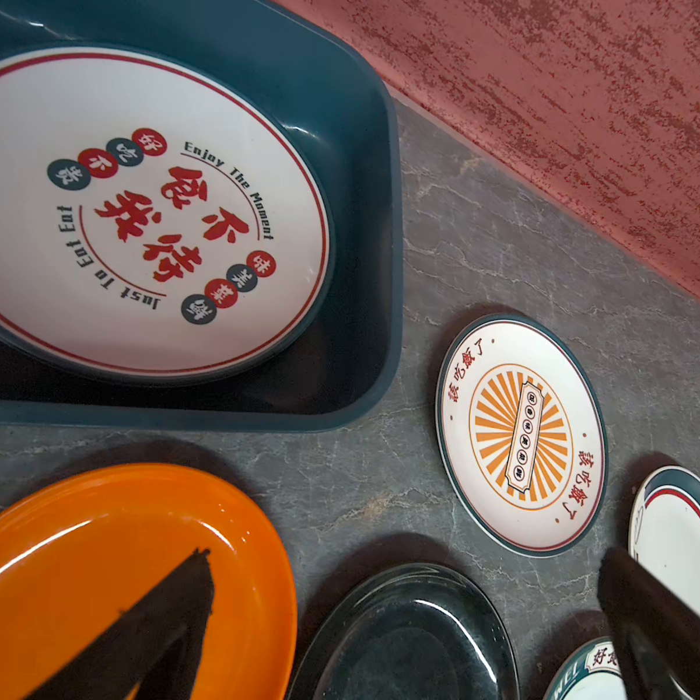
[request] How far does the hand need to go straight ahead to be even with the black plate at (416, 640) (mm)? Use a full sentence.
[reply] The along-axis distance from the fingertips to the black plate at (416, 640) works out to 78 millimeters.
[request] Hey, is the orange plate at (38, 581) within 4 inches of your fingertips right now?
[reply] Nope
